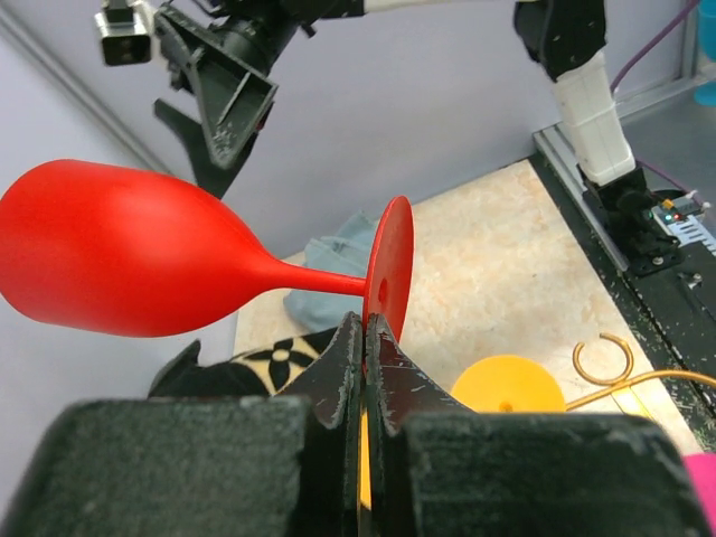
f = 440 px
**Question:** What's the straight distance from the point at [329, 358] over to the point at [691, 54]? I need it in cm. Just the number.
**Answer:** 103.8

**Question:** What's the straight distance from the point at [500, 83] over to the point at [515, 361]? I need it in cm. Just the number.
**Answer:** 70.1

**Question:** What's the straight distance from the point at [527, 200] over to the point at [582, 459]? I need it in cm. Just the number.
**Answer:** 86.4

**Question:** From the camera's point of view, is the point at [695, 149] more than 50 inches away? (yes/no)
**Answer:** No.

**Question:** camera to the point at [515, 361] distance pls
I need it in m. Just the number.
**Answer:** 0.304

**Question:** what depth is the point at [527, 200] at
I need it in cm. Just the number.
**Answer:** 83.0

